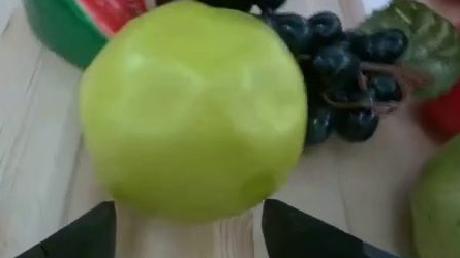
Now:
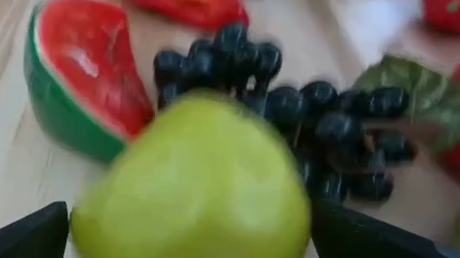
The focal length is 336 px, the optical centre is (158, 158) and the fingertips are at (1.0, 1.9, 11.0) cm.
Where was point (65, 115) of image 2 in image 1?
[58, 14]
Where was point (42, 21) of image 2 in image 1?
out of view
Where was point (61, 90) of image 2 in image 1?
out of view
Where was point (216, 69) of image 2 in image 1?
out of view
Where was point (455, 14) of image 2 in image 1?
out of view
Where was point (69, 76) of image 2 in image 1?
out of view
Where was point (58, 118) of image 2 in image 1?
[52, 17]
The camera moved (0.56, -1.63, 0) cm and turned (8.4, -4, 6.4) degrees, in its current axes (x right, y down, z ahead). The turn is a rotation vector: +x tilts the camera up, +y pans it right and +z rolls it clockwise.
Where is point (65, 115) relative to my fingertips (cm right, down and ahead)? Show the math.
Same point in image 1: (58, 14)
Lens distortion: small
Corrected for the turn = (58, 14) rotated by (-8.4, 4, -6.4) degrees = (75, 81)
Disparity in y = 81 - 115 = -34 px
Pixels from centre = 81 - 158 = -77 px
Depth = (focal length * move down - pixels from centre * move ahead) / disparity = (336 * (-1.63) - (-77) * 0) / (-34) = (-547.68 - 0) / (-34) = -547.68 / (-34) = 16.1 cm
Right of the camera = (x - centre x) * depth / focal length = (65 - 158) * 16.1 / 336 = -4.5 cm
Down from the camera = (y - centre y) * depth / focal length = (115 - 158) * 16.1 / 336 = -2.1 cm
Offset = (right, down, depth) - fingertips = (-4.5, -2.1, 16.1) - (1.0, 1.9, 11.0) = (-5.5, -4.0, 5.1) cm
Between the fingers? no
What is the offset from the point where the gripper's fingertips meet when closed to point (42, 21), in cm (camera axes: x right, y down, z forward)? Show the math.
Same point in image 1: out of view, so can't triangulate
Depth ≈ 18.0 cm
Right of the camera = (x - centre x) * depth / focal length = (42 - 158) * 18.0 / 336 = -6.2 cm
Down from the camera = (y - centre y) * depth / focal length = (21 - 158) * 18.0 / 336 = -7.3 cm
Offset = (right, down, depth) - fingertips = (-6.2, -7.3, 18.0) - (1.0, 1.9, 11.0) = (-7.2, -9.2, 7.0) cm
Between the fingers? no
